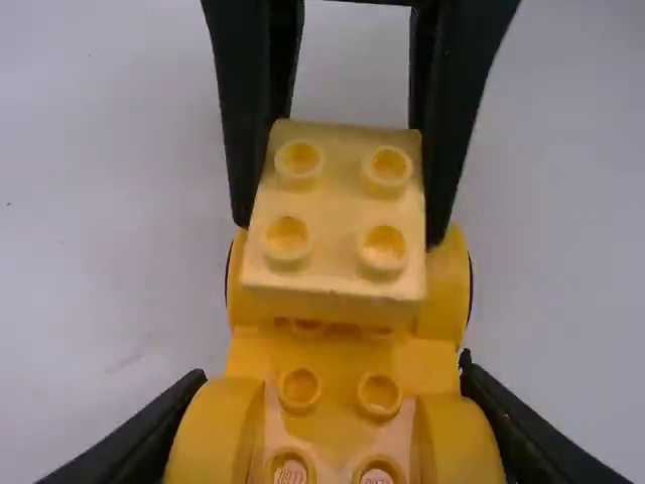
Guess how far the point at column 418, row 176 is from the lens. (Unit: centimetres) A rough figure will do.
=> approx. 8 cm
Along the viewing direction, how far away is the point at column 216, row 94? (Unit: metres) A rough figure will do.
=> approx. 0.19 m
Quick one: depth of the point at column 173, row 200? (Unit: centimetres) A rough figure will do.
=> approx. 15 cm
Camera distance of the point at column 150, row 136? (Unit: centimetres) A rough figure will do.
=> approx. 17 cm
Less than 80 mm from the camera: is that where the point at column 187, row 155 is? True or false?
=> false
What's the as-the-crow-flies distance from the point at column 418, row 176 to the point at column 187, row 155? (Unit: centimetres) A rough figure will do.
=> approx. 11 cm
